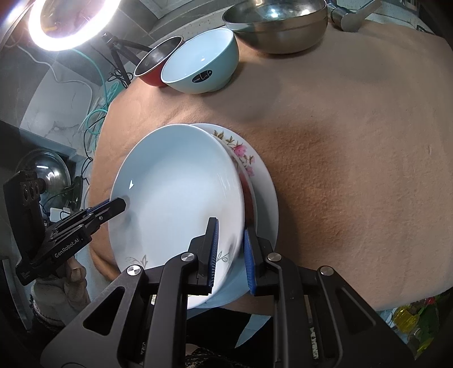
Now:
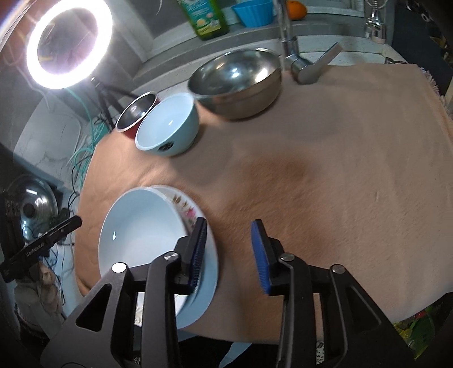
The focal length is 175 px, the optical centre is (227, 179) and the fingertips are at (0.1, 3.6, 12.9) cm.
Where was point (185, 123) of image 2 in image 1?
[225, 53]
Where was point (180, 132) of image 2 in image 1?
[219, 62]
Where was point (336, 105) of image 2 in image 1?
[381, 54]
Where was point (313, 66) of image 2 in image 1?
[354, 15]
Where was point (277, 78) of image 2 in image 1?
[323, 18]
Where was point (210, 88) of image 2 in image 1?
[250, 21]
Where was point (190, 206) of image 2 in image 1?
[236, 143]
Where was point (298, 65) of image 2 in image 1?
[338, 13]
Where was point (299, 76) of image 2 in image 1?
[342, 22]
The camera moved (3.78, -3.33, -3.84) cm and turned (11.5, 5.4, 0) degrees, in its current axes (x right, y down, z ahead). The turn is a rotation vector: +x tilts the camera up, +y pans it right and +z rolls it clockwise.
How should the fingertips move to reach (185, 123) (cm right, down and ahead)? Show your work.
Same point in image 1: (225, 53)
Lens distortion: too large to triangulate
Depth ≈ 21.4 cm
Right of the camera ≈ -5.4 cm
Down from the camera ≈ -7.2 cm
From the fingertips = (right, down, depth) - fingertips = (-5.4, -7.2, 21.4) - (0.1, 3.6, 12.9) = (-5.5, -10.8, 8.5) cm
Between the fingers? no
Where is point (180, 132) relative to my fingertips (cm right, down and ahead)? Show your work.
Same point in image 1: (219, 62)
Lens distortion: too large to triangulate
Depth ≈ 21.5 cm
Right of the camera ≈ -6.0 cm
Down from the camera ≈ -6.0 cm
From the fingertips = (right, down, depth) - fingertips = (-6.0, -6.0, 21.5) - (0.1, 3.6, 12.9) = (-6.1, -9.6, 8.6) cm
Between the fingers? no
